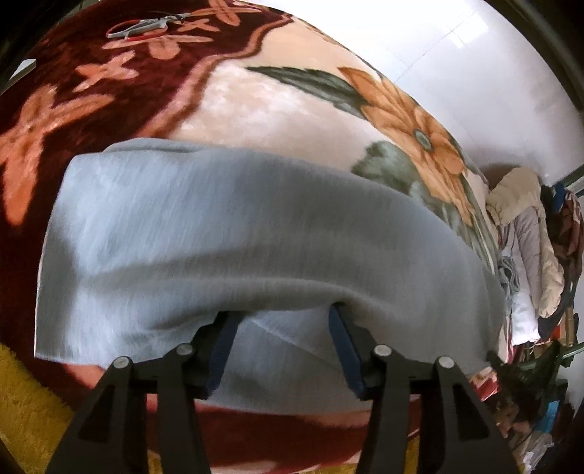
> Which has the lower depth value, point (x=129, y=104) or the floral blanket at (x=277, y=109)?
Point (x=129, y=104).
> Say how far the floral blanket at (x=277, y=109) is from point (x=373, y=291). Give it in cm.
19.5 centimetres.
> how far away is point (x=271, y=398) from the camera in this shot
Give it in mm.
104 millimetres.
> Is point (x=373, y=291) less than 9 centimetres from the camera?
No.
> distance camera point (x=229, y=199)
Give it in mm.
115 millimetres.
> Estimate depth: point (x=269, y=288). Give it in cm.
10.8 centimetres.
